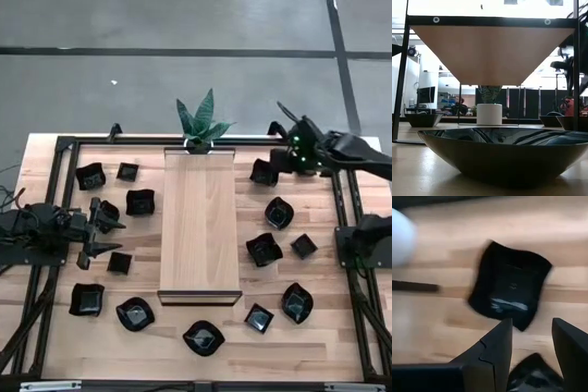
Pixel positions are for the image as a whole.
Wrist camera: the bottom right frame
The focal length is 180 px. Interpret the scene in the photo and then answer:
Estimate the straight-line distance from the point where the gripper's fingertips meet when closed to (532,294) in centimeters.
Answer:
12.2

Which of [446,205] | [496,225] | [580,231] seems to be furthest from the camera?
[446,205]

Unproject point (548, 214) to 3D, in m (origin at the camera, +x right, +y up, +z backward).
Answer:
(0.075, 0.102, -0.216)

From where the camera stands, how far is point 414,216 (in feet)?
1.01

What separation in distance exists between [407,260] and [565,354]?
296 millimetres

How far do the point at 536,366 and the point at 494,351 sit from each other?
0.528 feet

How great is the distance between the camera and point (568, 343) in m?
0.07

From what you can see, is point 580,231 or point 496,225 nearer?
point 580,231

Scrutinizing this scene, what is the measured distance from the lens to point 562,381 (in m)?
0.19

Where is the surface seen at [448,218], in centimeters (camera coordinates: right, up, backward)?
(-6.2, 11.5, -28.0)

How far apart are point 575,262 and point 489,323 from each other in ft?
0.46

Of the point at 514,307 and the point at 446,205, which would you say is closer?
the point at 514,307

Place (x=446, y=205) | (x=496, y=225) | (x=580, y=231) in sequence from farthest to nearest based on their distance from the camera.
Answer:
(x=446, y=205) → (x=496, y=225) → (x=580, y=231)

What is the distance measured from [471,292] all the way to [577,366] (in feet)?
0.68

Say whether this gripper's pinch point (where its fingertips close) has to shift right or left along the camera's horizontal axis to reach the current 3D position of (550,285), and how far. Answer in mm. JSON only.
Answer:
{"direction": "right", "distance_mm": 50}

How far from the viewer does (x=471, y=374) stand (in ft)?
0.13

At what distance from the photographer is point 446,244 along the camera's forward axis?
0.28 m

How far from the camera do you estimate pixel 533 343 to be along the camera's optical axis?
0.729ft

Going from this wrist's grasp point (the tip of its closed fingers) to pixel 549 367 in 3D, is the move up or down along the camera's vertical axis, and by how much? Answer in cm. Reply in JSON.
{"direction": "down", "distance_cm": 6.9}

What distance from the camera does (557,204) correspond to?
212mm

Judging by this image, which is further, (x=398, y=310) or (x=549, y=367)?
(x=398, y=310)

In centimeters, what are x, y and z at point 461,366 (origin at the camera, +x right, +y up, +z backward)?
(-0.5, -1.4, -3.6)

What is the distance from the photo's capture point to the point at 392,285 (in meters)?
0.22

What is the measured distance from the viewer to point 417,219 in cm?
30.4

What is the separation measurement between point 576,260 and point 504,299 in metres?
0.10

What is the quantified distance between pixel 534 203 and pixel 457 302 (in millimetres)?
175

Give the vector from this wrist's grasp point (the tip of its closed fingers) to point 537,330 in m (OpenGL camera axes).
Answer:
(0.034, -0.029, -0.114)
